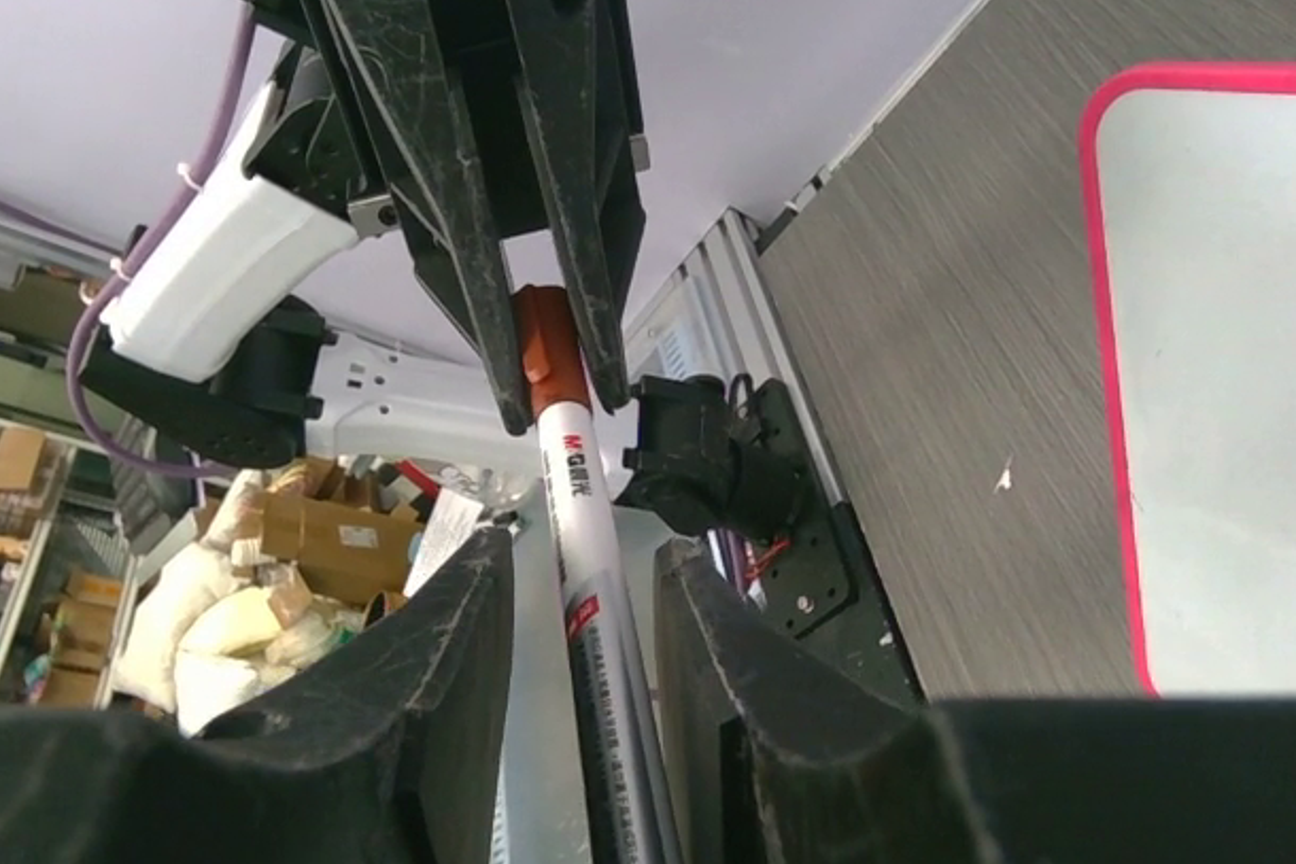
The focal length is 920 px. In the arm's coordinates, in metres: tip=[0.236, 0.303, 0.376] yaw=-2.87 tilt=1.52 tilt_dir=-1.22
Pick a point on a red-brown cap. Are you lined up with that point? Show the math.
Red-brown cap: pixel (547, 317)
Spot straight below the gripper: (581, 545)
Error right in the picture ≈ -0.008 m
Error up in the picture ≈ 0.053 m
Picture right, in the arm's axes = (cos(yaw), sin(yaw)) = (cos(-2.87), sin(-2.87)) = (-0.963, -0.268)
Picture up, in the arm's axes = (-sin(yaw), cos(yaw)) = (0.268, -0.963)
Move = error right × picture right + error up × picture up = -0.008 × (-0.963, -0.268) + 0.053 × (0.268, -0.963) = (0.022, -0.049) m
Target = tip + move = (0.236, 0.303) + (0.022, -0.049) = (0.258, 0.254) m
Distance to move = √(0.022² + (-0.049)²) = 0.054 m
Lined up (within 0.02 m)? 0.054 ≥ 0.02, so no
